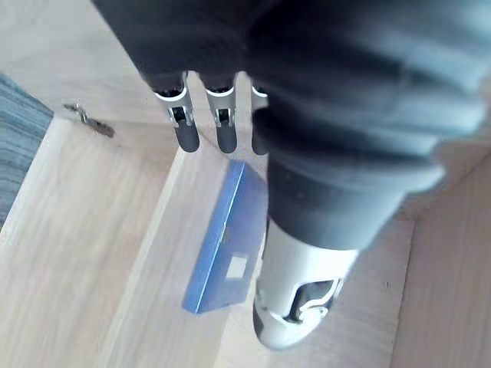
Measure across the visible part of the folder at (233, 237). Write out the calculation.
Physical size: about 28.9 cm
Edge pixels: (210, 310), (256, 171)
Size in the image = sqrt((256 - 210)^2 + (310 - 171)^2) = 146 px
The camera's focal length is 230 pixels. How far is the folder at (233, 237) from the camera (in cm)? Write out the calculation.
Distance from the camera = focal length * physical size / size in the image = 230 * 28.9 / 146 = 45.5 cm
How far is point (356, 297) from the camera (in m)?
0.501
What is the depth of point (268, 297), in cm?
8.0
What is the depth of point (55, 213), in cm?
55.3
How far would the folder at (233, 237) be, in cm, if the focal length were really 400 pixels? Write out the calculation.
Distance from the camera = focal length * physical size / size in the image = 400 * 28.9 / 146 = 79.2 cm
